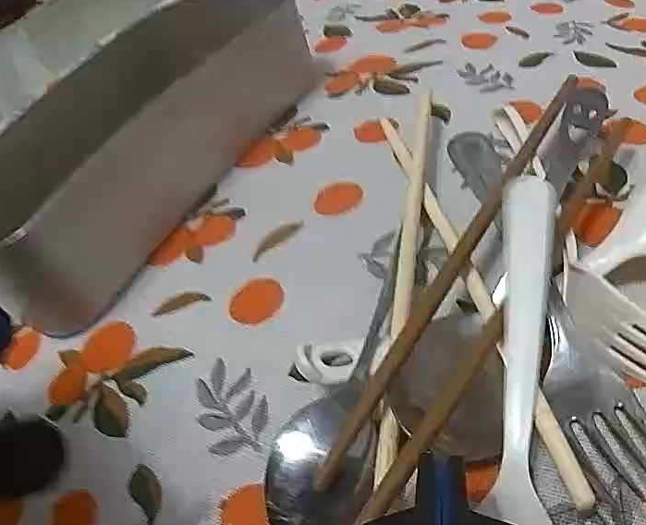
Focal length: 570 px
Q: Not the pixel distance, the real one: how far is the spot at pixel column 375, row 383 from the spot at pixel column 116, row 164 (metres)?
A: 0.138m.
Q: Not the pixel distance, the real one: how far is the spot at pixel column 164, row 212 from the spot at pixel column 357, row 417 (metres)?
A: 0.139m.
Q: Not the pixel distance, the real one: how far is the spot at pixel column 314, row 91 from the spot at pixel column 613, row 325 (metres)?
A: 0.215m.
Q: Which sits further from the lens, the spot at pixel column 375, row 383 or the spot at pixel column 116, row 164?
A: The spot at pixel column 116, row 164.
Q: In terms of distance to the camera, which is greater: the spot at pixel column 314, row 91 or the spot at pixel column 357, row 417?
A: The spot at pixel column 314, row 91.
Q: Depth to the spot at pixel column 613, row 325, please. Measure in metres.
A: 0.145m.
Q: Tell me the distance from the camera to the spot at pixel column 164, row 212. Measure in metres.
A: 0.244m.
